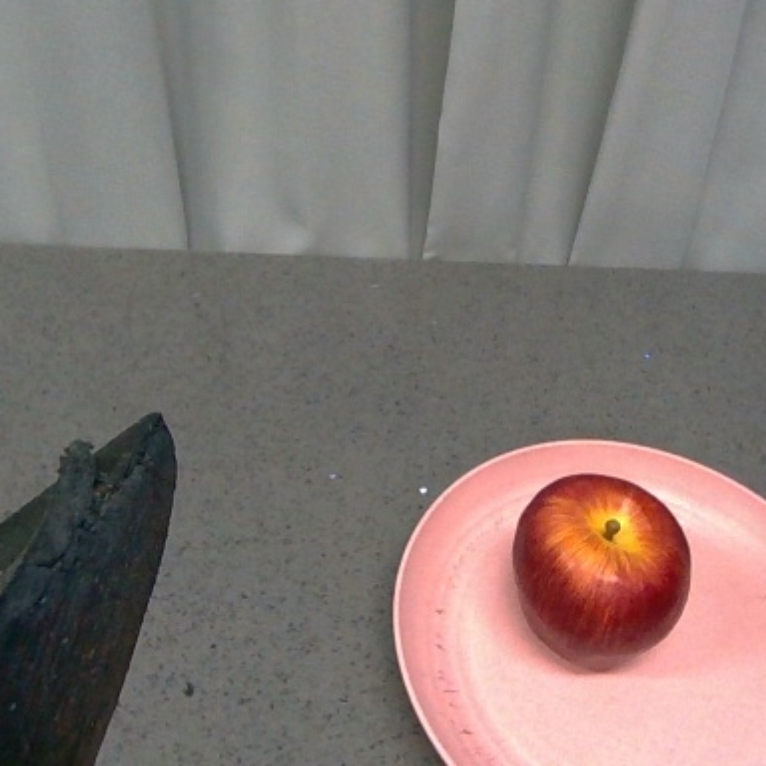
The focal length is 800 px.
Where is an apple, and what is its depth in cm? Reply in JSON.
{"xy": [601, 561], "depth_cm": 33.9}
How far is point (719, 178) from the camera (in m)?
0.654
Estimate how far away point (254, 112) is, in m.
0.619
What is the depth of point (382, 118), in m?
0.612
